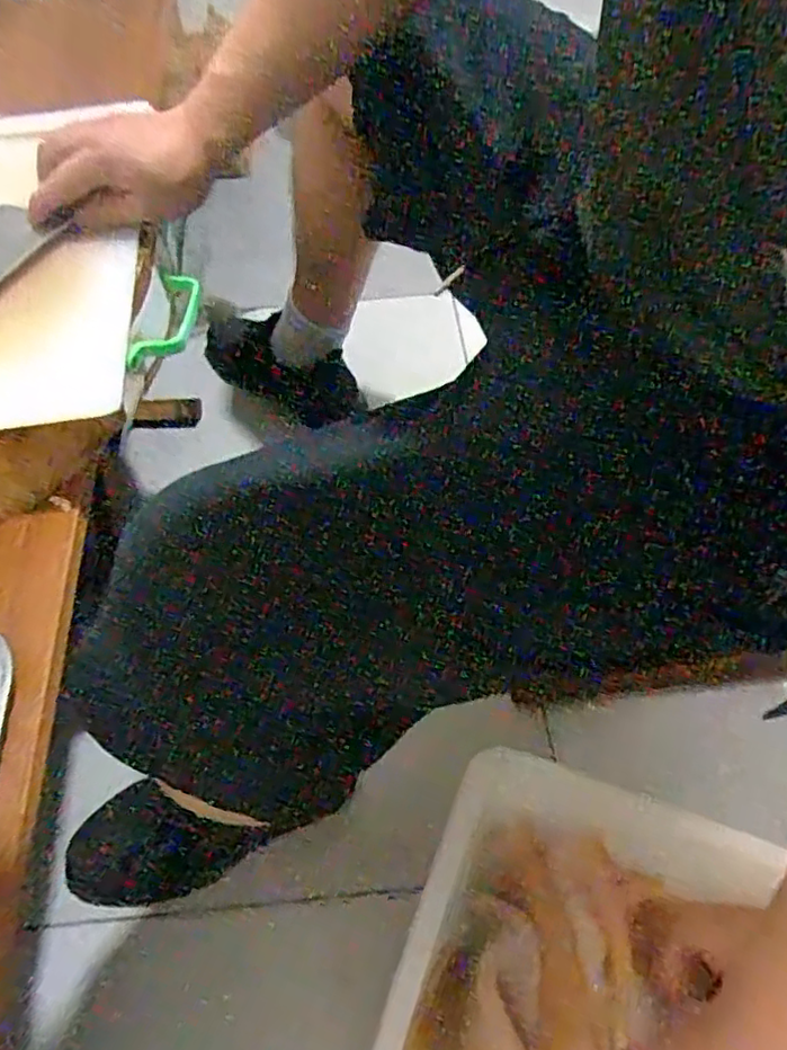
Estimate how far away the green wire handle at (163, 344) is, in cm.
52.6
